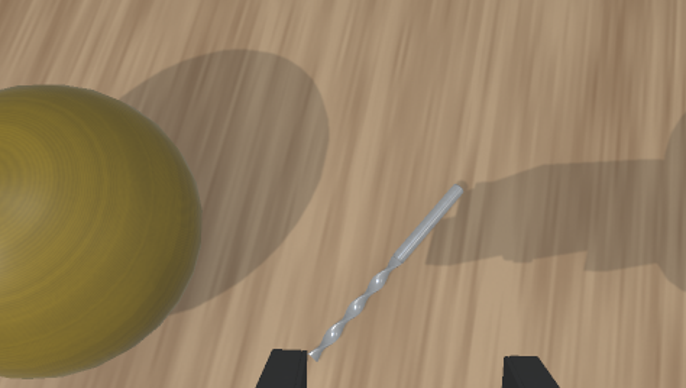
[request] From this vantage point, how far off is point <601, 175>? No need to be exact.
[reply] 19 centimetres
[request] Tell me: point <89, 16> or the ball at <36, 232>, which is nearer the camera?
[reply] the ball at <36, 232>
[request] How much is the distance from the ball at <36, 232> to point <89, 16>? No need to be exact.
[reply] 11 centimetres
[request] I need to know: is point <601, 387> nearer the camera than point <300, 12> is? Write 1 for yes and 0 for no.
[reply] 1
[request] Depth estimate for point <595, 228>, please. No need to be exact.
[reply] 18 centimetres
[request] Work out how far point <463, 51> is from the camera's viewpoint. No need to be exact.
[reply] 20 centimetres
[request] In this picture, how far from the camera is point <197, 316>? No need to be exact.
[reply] 18 centimetres
